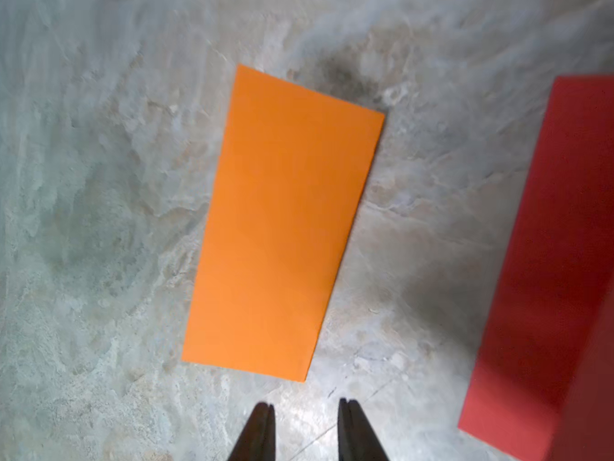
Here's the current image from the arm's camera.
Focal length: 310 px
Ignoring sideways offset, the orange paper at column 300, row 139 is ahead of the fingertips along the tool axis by 6.1 cm.
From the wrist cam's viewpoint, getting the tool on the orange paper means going up.
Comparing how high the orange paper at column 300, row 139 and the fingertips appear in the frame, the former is higher.
